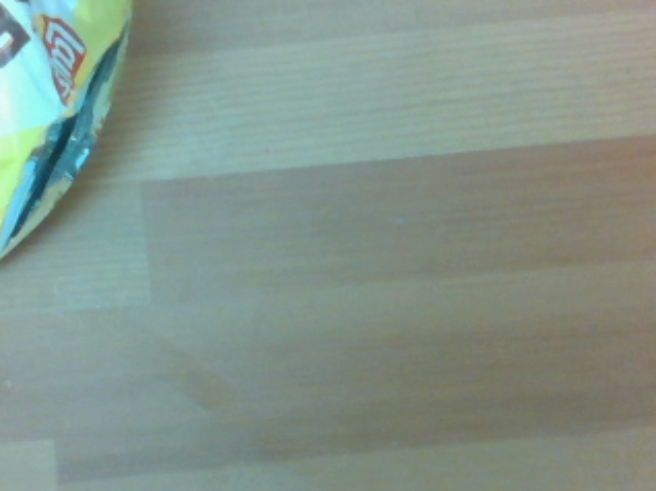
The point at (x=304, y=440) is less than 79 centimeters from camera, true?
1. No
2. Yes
2.
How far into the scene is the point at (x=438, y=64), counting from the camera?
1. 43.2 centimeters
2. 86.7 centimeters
1.
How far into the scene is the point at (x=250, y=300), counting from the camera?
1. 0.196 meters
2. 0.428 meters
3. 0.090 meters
2.
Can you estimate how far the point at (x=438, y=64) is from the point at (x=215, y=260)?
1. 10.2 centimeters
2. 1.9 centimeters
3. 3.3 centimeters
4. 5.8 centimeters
1.
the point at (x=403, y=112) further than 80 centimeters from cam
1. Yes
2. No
2.
